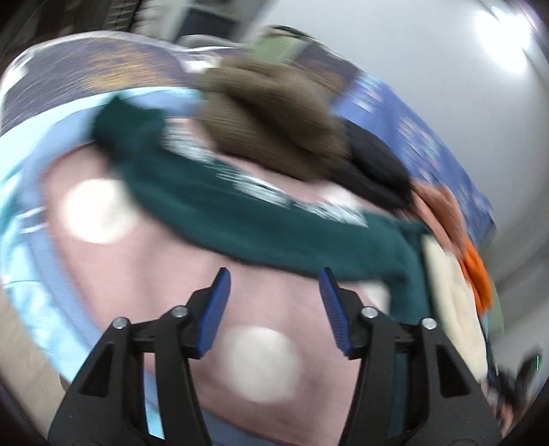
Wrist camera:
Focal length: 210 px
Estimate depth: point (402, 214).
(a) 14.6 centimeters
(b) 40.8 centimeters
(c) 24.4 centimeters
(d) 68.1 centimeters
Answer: b
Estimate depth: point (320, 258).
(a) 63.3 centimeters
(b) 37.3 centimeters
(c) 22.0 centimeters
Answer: c
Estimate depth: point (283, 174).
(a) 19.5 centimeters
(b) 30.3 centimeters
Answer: b
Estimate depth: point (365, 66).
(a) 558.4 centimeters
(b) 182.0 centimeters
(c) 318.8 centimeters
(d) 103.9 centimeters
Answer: d
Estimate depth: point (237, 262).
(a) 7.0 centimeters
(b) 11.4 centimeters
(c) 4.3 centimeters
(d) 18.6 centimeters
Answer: d
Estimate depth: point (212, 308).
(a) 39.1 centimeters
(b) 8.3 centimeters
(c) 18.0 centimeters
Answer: b
